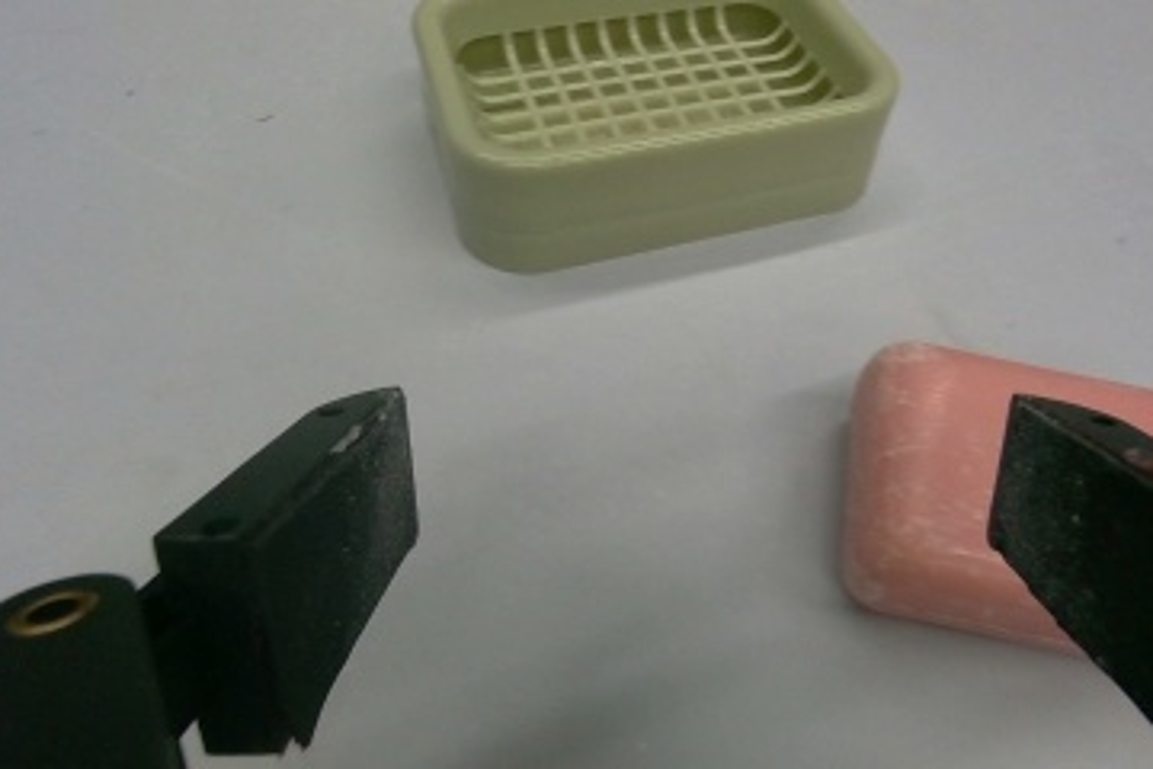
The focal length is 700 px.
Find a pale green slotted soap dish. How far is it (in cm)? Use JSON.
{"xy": [735, 84], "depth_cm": 20.7}
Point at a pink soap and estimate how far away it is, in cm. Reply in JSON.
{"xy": [930, 575], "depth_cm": 12.4}
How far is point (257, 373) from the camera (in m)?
0.162
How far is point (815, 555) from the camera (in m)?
0.145
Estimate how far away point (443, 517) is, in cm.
14.5
